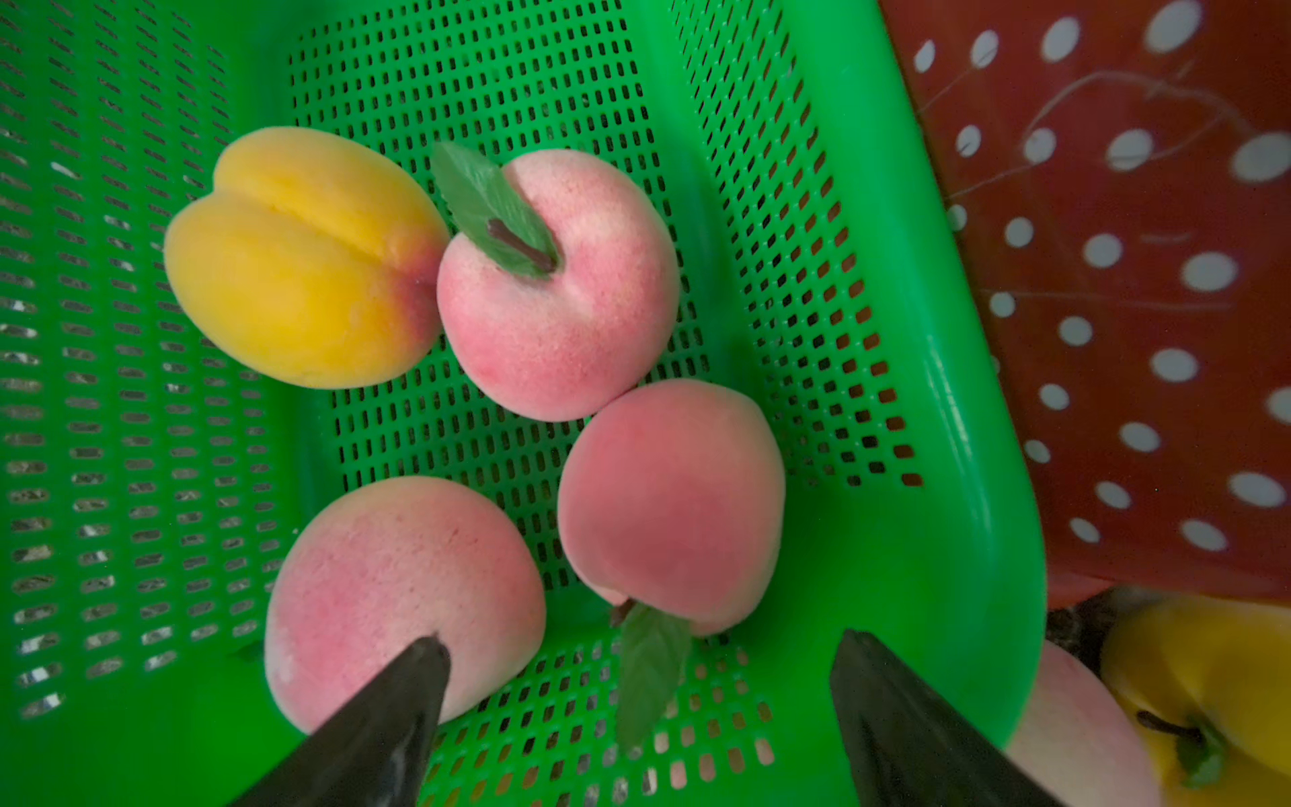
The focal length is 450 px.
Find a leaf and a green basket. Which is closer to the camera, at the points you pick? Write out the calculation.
Leaf: pixel (495, 216), depth ≈ 12.9 cm
Green basket: pixel (172, 463), depth ≈ 15.2 cm
Compare the depths: 12.9 < 15.2
Closer: leaf
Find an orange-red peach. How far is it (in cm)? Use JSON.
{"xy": [410, 561], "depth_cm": 12.4}
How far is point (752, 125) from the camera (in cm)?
16.3
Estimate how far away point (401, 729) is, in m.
0.08
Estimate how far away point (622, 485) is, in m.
0.12
